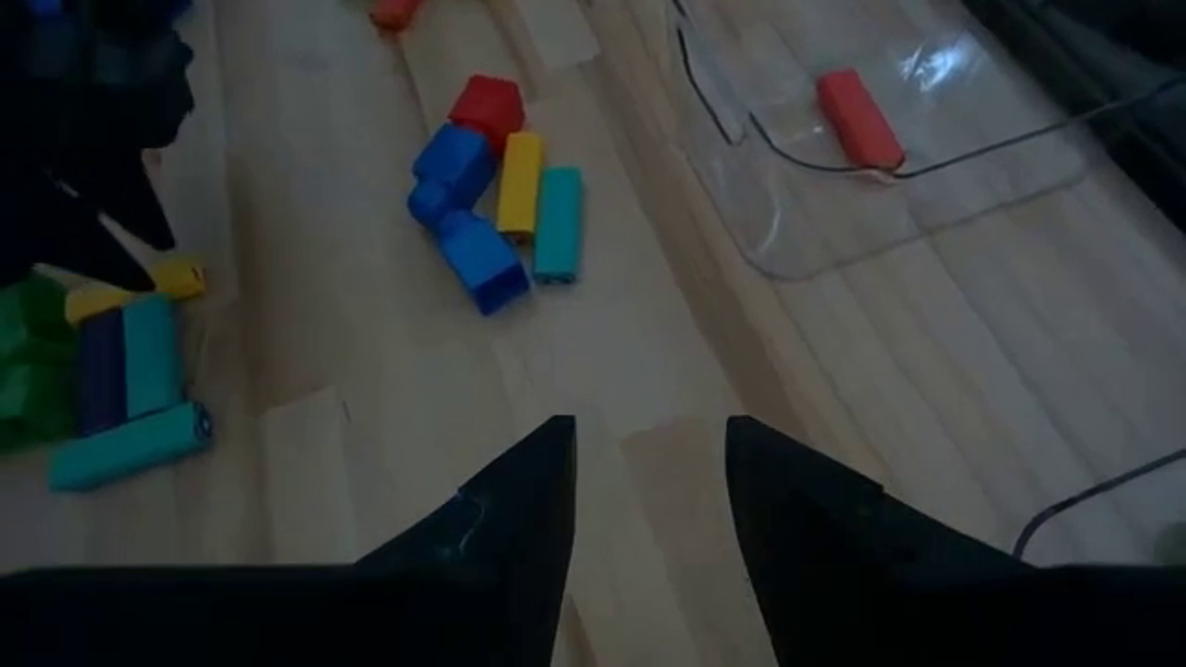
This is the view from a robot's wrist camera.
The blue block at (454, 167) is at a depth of fourteen inches.
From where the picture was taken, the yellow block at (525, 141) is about fifteen inches away.
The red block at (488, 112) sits fifteen inches from the camera.
